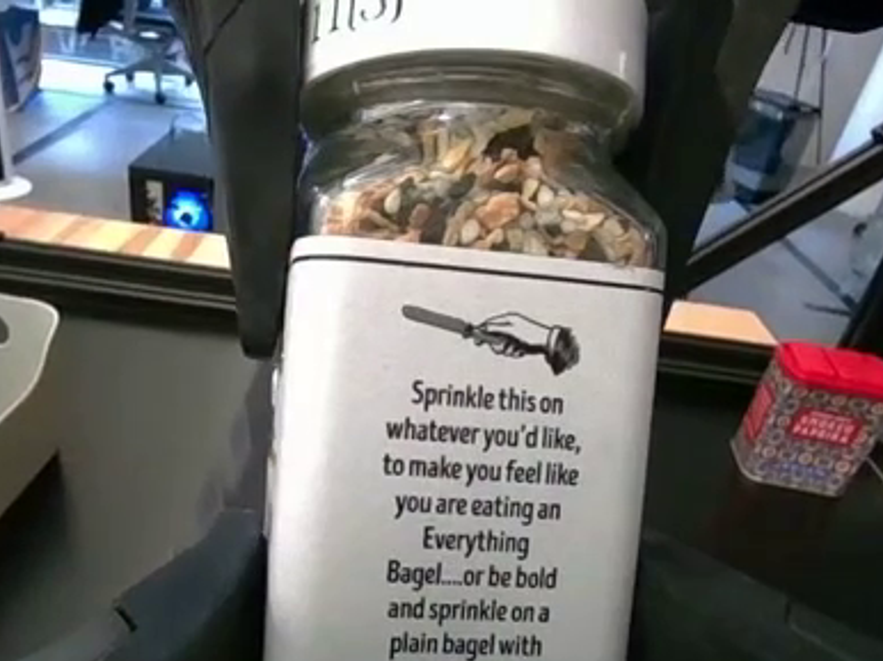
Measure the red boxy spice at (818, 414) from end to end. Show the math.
Physical size ≈ 9.1 cm
Edges: (785, 485), (849, 351)
Size in pixels = sqrt((849 - 785)^2 + (485 - 351)^2) = 148 px
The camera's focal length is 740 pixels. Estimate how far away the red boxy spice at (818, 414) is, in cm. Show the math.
Distance from the camera = focal length * physical size / size in pixels = 740 * 9.1 / 148 = 45.5 cm
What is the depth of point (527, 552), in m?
0.081
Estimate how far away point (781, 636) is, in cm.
6.7
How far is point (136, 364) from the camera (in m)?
0.513
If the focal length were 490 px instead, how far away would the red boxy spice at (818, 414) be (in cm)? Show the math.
Distance from the camera = focal length * physical size / size in pixels = 490 * 9.1 / 148 = 30.1 cm
